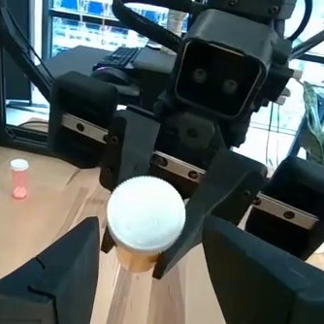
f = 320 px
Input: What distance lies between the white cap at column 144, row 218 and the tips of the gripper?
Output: about 9 millimeters
